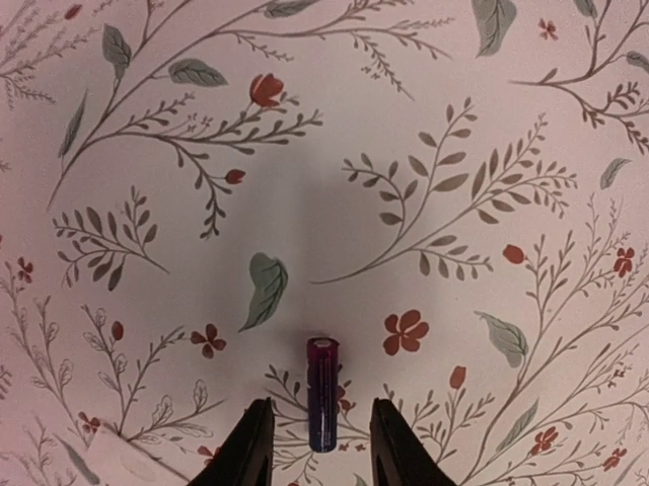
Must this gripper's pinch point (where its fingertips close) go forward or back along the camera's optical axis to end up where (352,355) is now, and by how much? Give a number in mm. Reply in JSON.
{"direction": "forward", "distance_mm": 21}

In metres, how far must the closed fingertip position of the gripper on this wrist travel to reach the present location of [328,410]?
0.02

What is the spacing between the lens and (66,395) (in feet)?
0.39

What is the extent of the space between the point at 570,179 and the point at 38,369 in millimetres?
244

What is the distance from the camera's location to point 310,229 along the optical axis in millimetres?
110

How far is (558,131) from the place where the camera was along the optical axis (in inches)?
4.16

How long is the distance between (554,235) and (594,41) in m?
0.09

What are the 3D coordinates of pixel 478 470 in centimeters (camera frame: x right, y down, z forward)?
(6.9, 10.3, 11.9)

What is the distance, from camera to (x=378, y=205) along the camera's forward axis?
10.9 centimetres

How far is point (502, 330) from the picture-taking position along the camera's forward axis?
113 millimetres

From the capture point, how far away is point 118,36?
104 millimetres

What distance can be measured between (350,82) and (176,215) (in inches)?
2.87

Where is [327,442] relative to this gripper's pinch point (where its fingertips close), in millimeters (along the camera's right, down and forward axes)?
(2, 22, 18)

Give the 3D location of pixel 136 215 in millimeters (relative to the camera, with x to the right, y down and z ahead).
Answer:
(-65, -8, 110)

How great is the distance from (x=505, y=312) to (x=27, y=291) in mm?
197

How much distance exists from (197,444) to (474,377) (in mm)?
113

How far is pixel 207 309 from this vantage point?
0.371 feet

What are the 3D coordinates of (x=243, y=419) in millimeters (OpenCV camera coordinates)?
(-20, 47, 79)

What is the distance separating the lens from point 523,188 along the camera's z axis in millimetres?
108

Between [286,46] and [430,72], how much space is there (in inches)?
1.96

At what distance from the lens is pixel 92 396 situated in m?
0.12

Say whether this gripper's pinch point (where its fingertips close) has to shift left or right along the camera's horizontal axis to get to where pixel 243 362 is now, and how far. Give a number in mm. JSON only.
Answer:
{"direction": "left", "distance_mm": 28}
